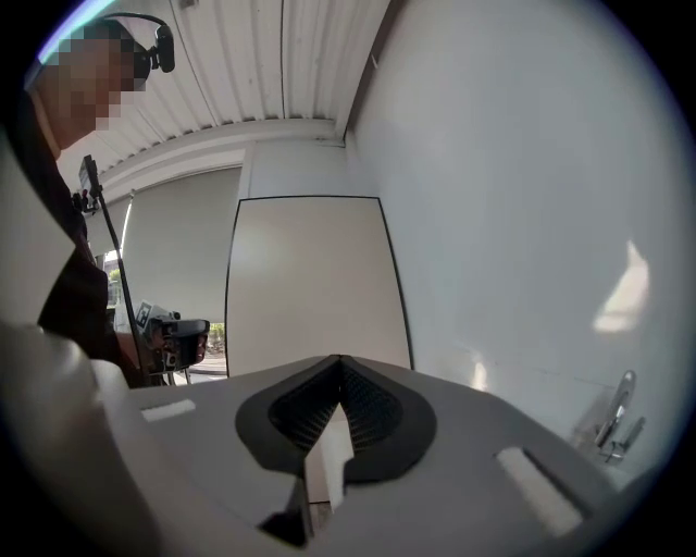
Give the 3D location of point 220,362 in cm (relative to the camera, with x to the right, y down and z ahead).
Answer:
(-123.9, 88.1, 131.1)

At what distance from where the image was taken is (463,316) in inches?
19.07

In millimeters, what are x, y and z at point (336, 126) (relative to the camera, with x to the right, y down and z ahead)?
(-68, -1470, 1300)

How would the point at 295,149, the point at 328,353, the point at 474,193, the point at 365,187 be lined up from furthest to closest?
the point at 295,149 → the point at 365,187 → the point at 328,353 → the point at 474,193

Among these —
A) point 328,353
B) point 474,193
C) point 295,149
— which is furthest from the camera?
point 295,149

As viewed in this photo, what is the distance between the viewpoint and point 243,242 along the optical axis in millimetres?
799

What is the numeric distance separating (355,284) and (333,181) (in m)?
1.090

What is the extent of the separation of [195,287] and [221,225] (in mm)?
638

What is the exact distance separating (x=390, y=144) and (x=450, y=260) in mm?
777

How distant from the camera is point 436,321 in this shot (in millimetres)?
615

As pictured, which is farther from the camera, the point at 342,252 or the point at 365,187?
the point at 365,187

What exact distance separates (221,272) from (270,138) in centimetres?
141.6

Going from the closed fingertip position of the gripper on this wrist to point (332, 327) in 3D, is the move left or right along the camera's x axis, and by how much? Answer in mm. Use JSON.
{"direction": "left", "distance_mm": 46}

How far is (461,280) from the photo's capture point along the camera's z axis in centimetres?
49.2

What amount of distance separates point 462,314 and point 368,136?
4.562ft

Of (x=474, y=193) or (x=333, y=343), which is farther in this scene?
(x=333, y=343)

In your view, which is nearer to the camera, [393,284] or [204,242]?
[393,284]

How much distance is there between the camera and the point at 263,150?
1.314 meters

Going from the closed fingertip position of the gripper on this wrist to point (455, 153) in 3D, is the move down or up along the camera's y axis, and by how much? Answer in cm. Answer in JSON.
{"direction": "up", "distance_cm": 47.6}

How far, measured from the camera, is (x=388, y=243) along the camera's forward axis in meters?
0.942

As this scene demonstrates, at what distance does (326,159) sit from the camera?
4.674 ft

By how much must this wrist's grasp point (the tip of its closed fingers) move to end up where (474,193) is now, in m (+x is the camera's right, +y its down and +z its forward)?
(0.414, -0.308, 0.293)

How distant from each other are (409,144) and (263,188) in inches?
47.74

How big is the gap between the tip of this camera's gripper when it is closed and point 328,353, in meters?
0.694

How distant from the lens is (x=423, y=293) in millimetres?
697

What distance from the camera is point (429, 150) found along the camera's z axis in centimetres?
54.3

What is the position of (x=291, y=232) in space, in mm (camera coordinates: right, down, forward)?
(-281, -235, 860)
